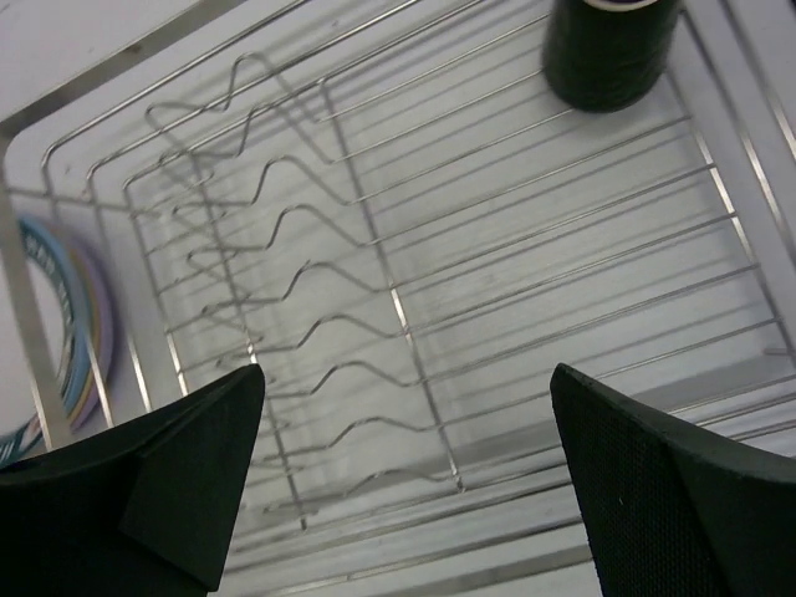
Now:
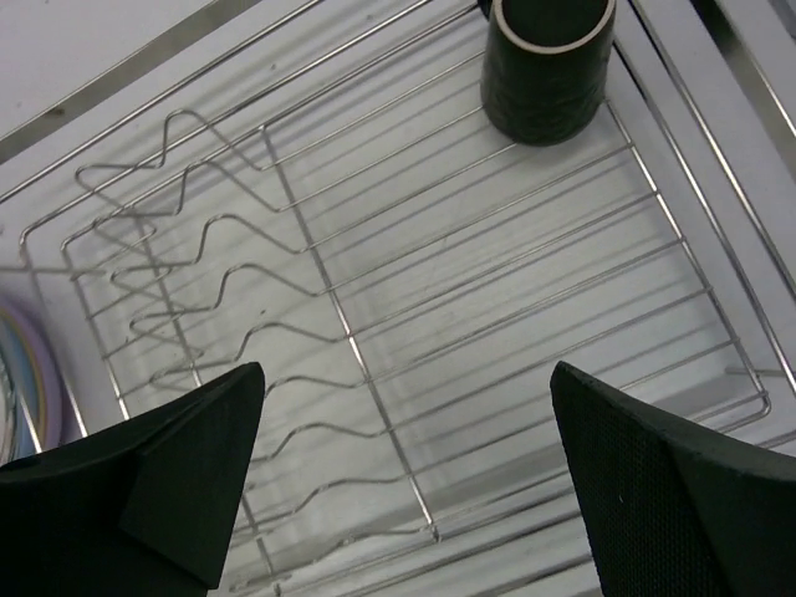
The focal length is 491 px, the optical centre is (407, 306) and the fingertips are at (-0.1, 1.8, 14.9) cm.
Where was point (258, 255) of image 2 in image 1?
[312, 200]
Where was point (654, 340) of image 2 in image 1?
[695, 315]
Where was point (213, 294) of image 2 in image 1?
[266, 235]
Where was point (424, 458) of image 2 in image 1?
[454, 412]
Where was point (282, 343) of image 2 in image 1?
[330, 285]
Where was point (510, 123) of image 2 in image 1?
[568, 87]
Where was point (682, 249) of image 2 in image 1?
[731, 225]
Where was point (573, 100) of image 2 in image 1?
[635, 63]
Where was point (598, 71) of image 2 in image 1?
[663, 38]
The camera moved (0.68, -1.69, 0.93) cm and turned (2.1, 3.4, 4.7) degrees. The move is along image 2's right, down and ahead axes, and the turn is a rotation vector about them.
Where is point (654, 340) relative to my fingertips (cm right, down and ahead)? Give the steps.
Same point in image 1: (695, 315)
Lens distortion: small
With the camera's turn undone = (695, 315) rotated by (-2.1, -3.4, -4.7) degrees = (658, 311)
Shift in y = 311 - 340 = -29 px
Pixels from centre = 311 - 306 = 5 px
Depth = (focal length · move down - pixels from centre · move ahead) / shift = (491 · (-1.69) - 5 · 0.93) / (-29) = (-829.79 - 4.65) / (-29) = -834.44 / (-29) = 28.8 cm
Right of the camera = (x - centre x) · depth / focal length = (654 - 407) · 28.8 / 491 = 14.5 cm
Down from the camera = (y - centre y) · depth / focal length = (340 - 306) · 28.8 / 491 = 2.0 cm
Offset = (right, down, depth) - fingertips = (14.5, 2.0, 28.8) - (-0.1, 1.8, 14.9) = (14.6, 0.2, 13.9) cm
Would the fingertips close on that exact spot? no
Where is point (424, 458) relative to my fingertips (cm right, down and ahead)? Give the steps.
Same point in image 1: (454, 412)
Lens distortion: small
With the camera's turn undone = (454, 412) rotated by (-2.1, -3.4, -4.7) degrees = (434, 427)
Shift in y = 427 - 458 = -31 px
Pixels from centre = 427 - 306 = 121 px
Depth = (focal length · move down - pixels from centre · move ahead) / shift = (491 · (-1.69) - 121 · 0.93) / (-31) = (-829.79 - 112.53) / (-31) = -942.32 / (-31) = 30.4 cm
Right of the camera = (x - centre x) · depth / focal length = (424 - 407) · 30.4 / 491 = 1.1 cm
Down from the camera = (y - centre y) · depth / focal length = (458 - 306) · 30.4 / 491 = 9.4 cm
Offset = (right, down, depth) - fingertips = (1.1, 9.4, 30.4) - (-0.1, 1.8, 14.9) = (1.2, 7.6, 15.5) cm
Would the fingertips close on that exact spot? no
